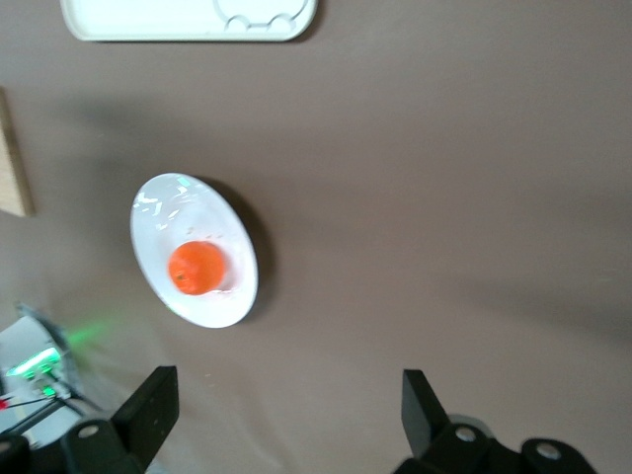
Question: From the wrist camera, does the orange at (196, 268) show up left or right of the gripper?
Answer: left

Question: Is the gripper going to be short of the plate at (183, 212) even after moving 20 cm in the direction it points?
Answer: yes

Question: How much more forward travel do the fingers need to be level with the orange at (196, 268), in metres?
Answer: approx. 0.327 m

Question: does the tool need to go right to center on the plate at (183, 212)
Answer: no

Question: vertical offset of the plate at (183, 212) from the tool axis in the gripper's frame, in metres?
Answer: 0.052 m up

